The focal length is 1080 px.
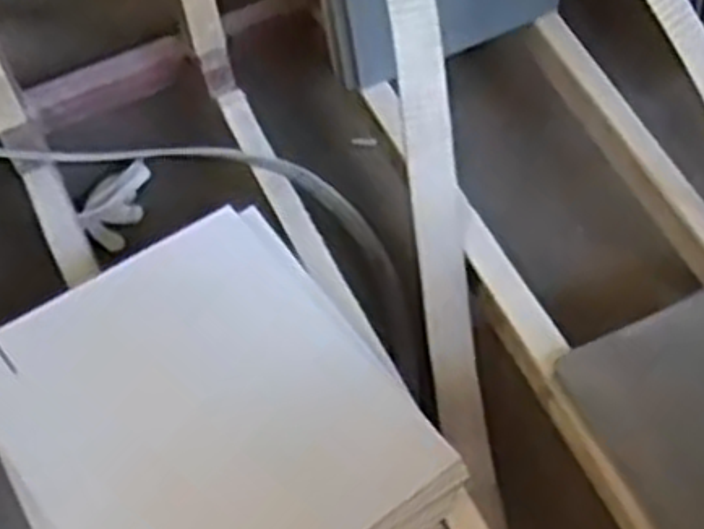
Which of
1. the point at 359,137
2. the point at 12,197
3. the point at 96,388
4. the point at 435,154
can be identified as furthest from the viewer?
the point at 359,137

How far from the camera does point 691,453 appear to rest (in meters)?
1.141

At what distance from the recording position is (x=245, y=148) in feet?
4.560

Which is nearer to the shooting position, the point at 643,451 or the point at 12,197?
the point at 643,451

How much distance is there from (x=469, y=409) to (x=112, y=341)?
0.441 metres

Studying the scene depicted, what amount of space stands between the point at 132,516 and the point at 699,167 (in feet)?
2.791

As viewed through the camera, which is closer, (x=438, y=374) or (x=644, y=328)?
(x=644, y=328)

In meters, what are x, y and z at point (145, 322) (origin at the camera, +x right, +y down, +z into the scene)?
(-0.217, 0.061, 1.146)

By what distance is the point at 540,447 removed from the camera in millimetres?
1290

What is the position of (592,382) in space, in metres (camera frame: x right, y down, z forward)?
(0.263, 0.128, 1.161)

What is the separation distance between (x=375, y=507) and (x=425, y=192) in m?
0.398

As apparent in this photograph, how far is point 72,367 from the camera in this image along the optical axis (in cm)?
112.7

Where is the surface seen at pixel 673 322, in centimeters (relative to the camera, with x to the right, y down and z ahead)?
(36.3, 6.5, 119.5)

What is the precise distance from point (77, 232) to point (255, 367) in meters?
0.380

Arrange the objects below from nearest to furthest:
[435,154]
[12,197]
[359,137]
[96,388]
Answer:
1. [96,388]
2. [435,154]
3. [12,197]
4. [359,137]

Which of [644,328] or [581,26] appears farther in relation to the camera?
[581,26]

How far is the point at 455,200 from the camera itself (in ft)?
4.330

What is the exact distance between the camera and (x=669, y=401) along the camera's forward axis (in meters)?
1.162

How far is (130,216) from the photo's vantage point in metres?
1.582

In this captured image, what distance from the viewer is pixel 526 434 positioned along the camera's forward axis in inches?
51.12

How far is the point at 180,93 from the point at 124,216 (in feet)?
0.720

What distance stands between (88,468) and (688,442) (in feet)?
2.074

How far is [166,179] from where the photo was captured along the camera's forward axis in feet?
5.181
